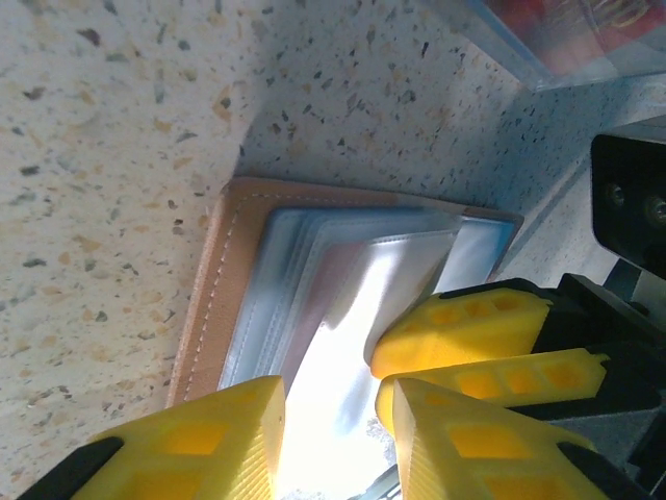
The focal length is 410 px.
1. The open card holder @ (213, 303) and pixel (488, 171): how much farther off is the second one, in cm? Just the number.
6.3
2. Quick one: pixel (624, 379) or pixel (113, 206), which is farther out from the camera?
pixel (624, 379)
3. The open card holder @ (213, 303) and pixel (624, 379): distance, in cm? Just the number.
10.9
4. Estimate depth: pixel (90, 429). (Unit: cm) Just the number.
9.0
5. what depth is pixel (393, 161) at
(Unit: cm) Just the number.
11.6
